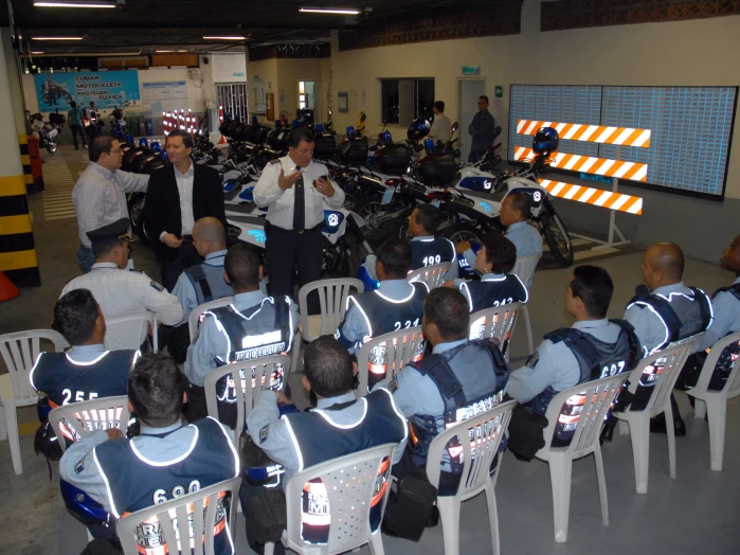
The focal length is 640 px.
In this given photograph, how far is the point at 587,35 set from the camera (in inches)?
305

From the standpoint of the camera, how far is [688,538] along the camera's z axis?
2.68 metres

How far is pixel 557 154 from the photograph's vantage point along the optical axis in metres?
8.33

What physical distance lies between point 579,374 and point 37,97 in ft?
74.6

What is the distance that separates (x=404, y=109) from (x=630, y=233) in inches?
254

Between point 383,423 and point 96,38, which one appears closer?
point 383,423

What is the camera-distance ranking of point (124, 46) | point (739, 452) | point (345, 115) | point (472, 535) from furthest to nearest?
point (124, 46) → point (345, 115) → point (739, 452) → point (472, 535)

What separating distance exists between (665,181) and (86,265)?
19.5 feet

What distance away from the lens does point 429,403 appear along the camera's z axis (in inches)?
88.5

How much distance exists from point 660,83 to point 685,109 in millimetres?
441

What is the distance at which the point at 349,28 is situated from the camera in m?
13.0

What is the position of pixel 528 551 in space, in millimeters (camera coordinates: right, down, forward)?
(648, 1117, 2621)

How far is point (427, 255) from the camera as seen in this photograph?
13.6 feet

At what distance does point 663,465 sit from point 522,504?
0.83m

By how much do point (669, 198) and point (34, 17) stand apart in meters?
9.80

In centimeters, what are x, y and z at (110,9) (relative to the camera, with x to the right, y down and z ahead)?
(-387, -400, 955)

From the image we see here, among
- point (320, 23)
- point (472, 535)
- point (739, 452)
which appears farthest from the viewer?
point (320, 23)

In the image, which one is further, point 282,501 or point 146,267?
point 146,267

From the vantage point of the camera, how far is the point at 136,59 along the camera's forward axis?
22.9 metres

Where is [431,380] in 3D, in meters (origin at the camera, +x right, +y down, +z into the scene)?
(0.21, 0.36, 2.24)

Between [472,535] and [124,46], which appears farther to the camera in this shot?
[124,46]

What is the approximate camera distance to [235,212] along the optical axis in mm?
6273

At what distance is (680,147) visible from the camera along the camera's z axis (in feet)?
22.4
